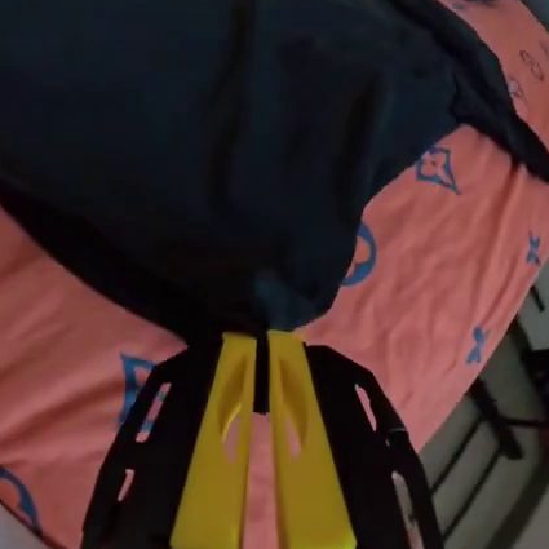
**Question:** How much farther from the camera is the spot at 293,100 than the spot at 149,84? (in metres) Format: JSON
**Answer:** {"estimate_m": 0.038}

**Question:** How far into the scene is the black shirt at 172,88, counting from the camera? (in metres) Format: JSON
**Answer:** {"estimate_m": 0.249}

**Question:** The spot at 151,17 from the black shirt at 172,88, distance? (in metres) Format: JSON
**Answer:** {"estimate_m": 0.080}

**Question:** Could you estimate how much farther the spot at 499,127 is from the camera than the spot at 12,367? (in metres) Format: JSON
**Answer:** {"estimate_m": 0.190}

**Question:** what is distance of the spot at 216,80 to the camera
(in metres) Format: JSON
**Answer:** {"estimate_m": 0.264}

